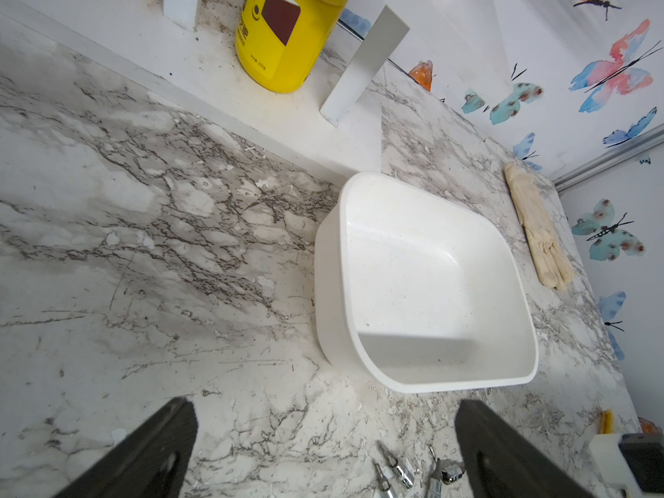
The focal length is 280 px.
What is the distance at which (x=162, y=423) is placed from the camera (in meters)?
0.078

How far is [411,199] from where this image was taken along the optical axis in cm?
27.5

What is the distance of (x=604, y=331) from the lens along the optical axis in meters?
0.588

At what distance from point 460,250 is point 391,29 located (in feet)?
0.775

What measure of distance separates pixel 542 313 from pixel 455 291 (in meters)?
0.231

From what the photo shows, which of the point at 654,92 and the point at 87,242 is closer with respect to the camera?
the point at 87,242

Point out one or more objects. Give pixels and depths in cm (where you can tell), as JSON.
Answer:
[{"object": "yellow tub", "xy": [271, 42], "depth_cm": 23.2}, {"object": "glossy white storage box", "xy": [325, 303]}]

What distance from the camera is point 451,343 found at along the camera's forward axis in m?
0.316

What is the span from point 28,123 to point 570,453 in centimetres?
64.3

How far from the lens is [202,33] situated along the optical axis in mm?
251

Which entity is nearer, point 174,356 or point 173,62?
point 174,356

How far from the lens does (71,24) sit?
0.190 metres

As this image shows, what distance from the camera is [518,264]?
1.577ft

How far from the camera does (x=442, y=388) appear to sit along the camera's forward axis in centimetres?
20.0

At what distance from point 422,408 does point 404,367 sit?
1.58 inches

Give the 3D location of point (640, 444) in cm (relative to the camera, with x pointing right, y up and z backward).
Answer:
(22.6, -13.4, -20.7)

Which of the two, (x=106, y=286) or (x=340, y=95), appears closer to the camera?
(x=106, y=286)

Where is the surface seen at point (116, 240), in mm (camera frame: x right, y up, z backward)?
(-139, 5, -176)
